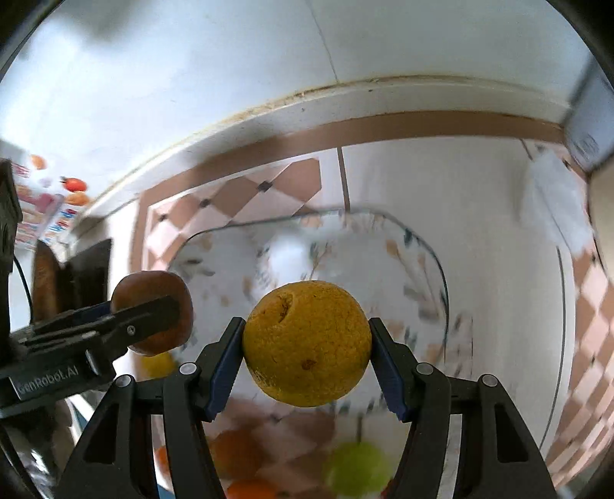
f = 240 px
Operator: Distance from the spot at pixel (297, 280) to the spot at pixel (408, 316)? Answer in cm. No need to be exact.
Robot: 10 centimetres
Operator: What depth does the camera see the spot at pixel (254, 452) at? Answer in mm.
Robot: 171 millimetres, roughly.
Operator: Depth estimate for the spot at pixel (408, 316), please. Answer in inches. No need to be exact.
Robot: It's 7 inches away.
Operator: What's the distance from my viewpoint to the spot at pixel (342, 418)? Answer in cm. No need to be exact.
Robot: Somewhere near 18 centimetres.
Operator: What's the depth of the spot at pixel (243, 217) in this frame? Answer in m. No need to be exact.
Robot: 0.24 metres, roughly.
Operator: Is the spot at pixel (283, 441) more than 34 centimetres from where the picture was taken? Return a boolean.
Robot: false
